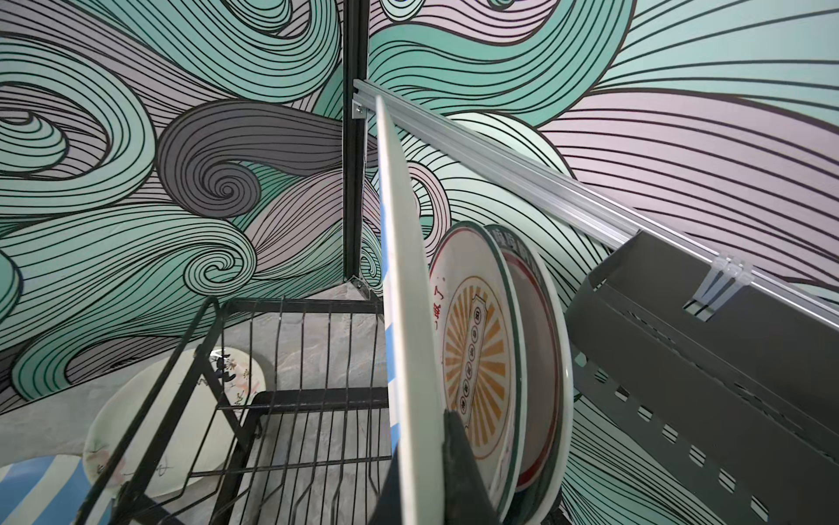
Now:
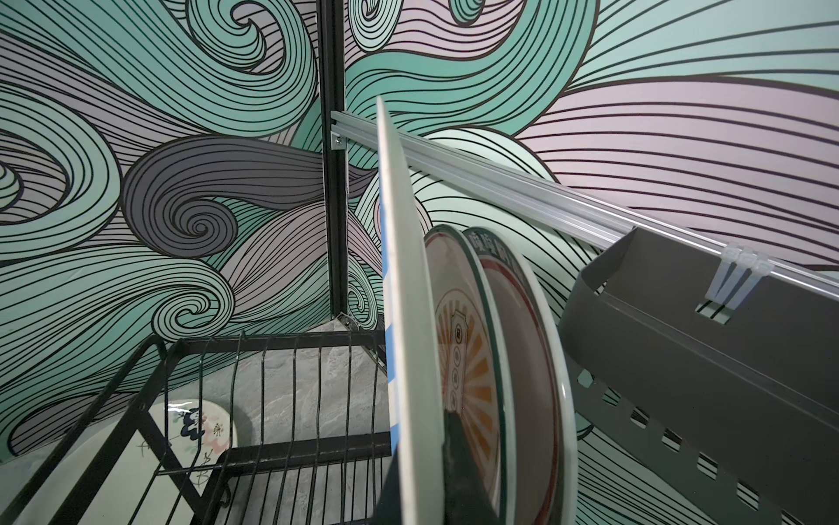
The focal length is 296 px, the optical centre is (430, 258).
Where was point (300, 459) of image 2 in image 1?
[321, 404]
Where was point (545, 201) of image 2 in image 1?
[559, 195]
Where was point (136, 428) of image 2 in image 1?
[201, 372]
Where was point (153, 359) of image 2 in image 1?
[184, 308]
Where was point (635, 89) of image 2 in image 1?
[657, 99]
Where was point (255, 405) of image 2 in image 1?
[279, 355]
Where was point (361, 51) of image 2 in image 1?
[387, 19]
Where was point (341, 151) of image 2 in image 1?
[361, 120]
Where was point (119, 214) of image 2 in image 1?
[154, 174]
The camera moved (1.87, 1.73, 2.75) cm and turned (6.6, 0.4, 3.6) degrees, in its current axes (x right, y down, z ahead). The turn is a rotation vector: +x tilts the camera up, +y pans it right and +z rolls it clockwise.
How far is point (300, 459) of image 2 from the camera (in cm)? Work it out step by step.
Match in image 1: (321, 404)
Lens distortion: small, but non-square pixels can throw off triangulation
Depth ≈ 37.7 cm
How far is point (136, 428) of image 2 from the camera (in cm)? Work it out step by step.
Match in image 1: (201, 372)
Lens distortion: small, but non-square pixels can throw off triangulation
Depth ≈ 20.6 cm
